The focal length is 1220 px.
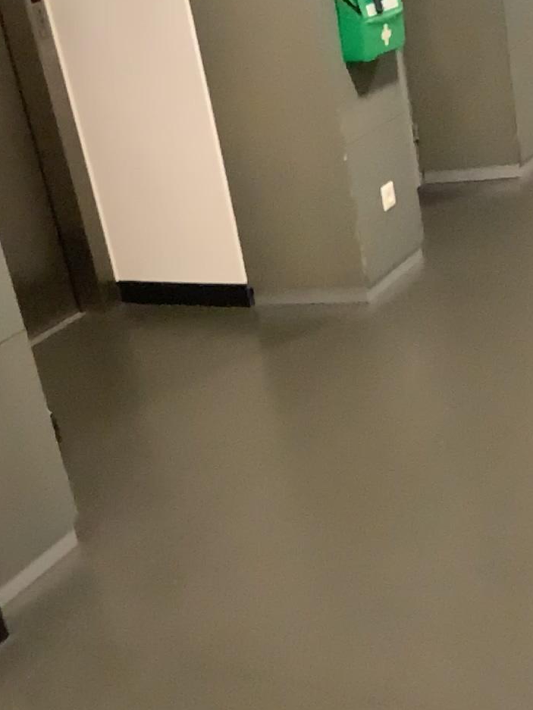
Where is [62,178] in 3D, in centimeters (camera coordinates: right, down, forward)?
(-78, -68, 471)

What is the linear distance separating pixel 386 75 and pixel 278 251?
0.75 m

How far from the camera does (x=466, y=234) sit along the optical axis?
4.90 metres

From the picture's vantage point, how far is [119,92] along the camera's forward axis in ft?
14.7

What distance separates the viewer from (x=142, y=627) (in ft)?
8.77

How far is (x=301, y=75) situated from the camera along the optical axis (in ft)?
13.5

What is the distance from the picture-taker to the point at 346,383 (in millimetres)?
3737

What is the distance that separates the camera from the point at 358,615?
8.35 feet

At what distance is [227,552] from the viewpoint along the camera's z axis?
2.90 metres

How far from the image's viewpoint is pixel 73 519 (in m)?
3.19

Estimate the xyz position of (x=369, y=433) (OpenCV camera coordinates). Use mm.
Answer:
(286, 219, 3363)

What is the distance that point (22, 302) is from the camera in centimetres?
471

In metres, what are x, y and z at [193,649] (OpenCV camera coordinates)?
(-0.15, 0.61, 2.55)
